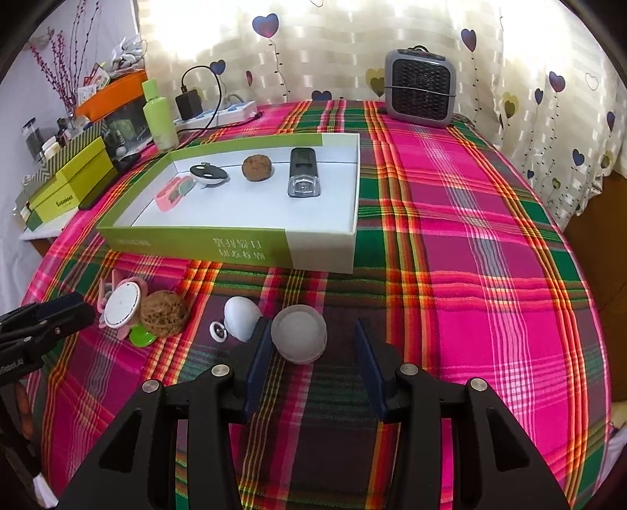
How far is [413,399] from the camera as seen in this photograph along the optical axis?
61mm

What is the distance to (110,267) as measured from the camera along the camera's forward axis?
0.180m

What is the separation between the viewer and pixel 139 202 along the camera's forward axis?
0.720 ft

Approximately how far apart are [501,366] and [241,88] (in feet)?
2.242

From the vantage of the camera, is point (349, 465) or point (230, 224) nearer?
point (349, 465)

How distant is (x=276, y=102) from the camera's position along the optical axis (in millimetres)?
488

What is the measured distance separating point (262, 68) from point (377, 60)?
264 millimetres

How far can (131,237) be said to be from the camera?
0.531ft

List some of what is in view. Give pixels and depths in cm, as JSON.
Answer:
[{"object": "grey heater", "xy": [421, 91], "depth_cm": 27.5}, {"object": "green-sided white tray", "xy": [321, 250], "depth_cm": 13.6}, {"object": "white disc", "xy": [122, 306], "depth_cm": 11.2}, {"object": "small grey gadget", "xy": [304, 173], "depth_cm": 19.2}, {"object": "frosted round cap", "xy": [300, 329], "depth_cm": 11.3}, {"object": "walnut", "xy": [256, 168], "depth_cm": 21.5}]

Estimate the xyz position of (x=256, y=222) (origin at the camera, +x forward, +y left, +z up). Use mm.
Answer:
(190, 45, 33)

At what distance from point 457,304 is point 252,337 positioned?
4.65 inches

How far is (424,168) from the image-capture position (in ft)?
0.742

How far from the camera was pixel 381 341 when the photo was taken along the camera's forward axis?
9.4 cm

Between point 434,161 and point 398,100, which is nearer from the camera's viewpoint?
point 434,161

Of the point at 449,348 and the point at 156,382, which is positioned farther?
the point at 449,348

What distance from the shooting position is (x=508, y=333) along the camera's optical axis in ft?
0.354

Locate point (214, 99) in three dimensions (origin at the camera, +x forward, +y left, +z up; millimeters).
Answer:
(500, 262, 441)

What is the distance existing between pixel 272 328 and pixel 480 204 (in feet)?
0.702
